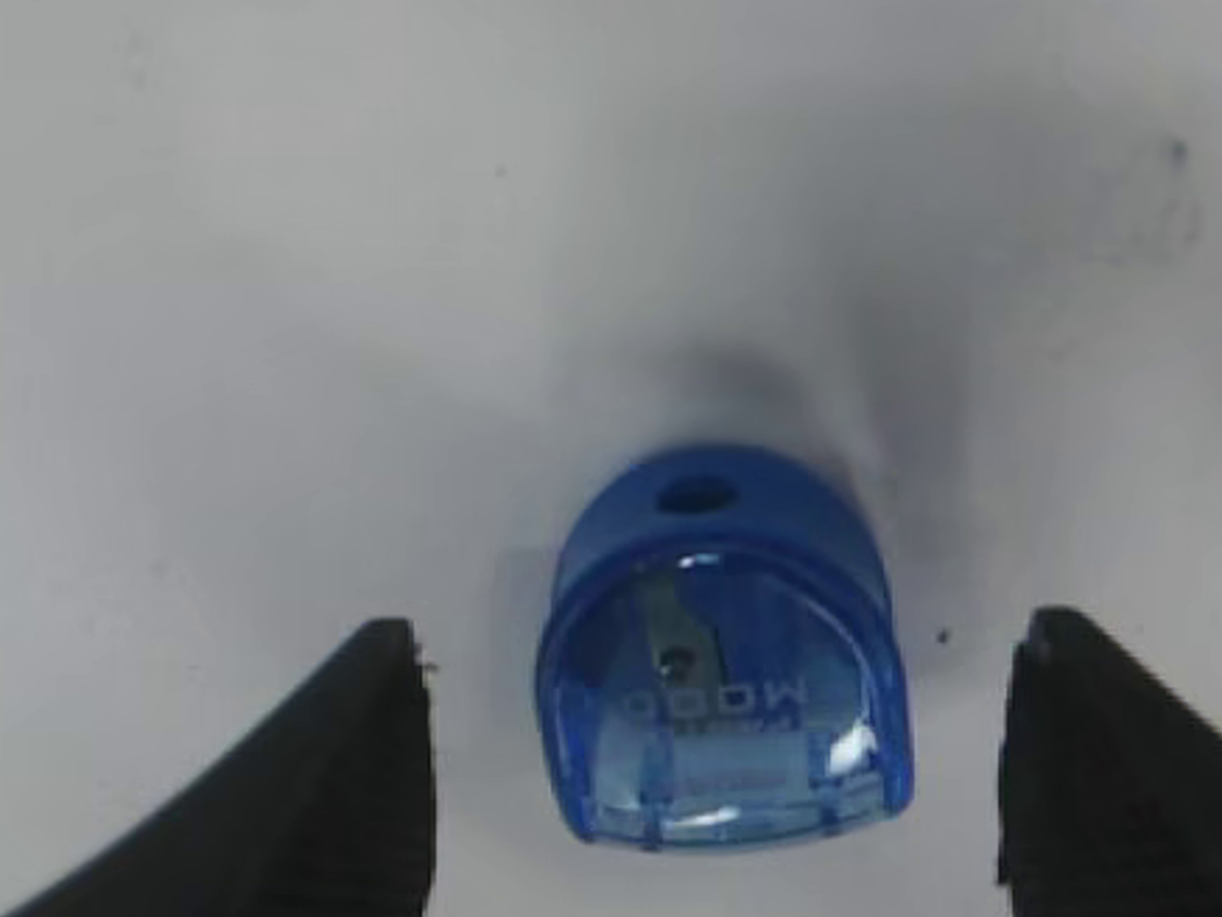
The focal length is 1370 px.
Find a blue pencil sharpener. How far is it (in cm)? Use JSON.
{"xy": [722, 677], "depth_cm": 13.1}
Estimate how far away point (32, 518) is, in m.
0.146
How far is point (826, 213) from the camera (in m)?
0.132
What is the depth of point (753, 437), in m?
0.141
